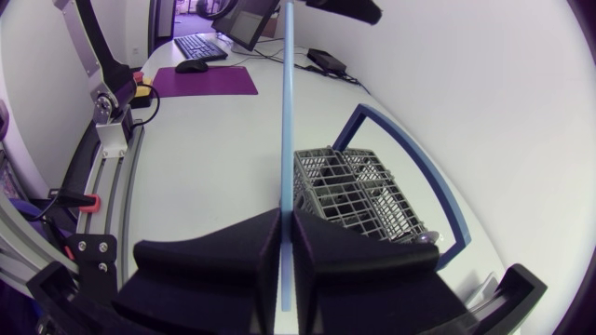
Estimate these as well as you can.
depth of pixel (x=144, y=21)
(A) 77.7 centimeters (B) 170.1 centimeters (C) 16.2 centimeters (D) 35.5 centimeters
(B) 170.1 centimeters
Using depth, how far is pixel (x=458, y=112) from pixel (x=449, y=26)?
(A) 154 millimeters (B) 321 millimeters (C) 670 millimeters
(B) 321 millimeters
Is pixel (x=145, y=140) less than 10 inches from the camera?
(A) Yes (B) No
(B) No
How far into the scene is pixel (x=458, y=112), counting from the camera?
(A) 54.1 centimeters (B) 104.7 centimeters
(A) 54.1 centimeters
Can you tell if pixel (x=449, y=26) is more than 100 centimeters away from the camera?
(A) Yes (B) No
(B) No
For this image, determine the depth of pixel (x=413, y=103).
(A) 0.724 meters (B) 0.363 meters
(A) 0.724 meters
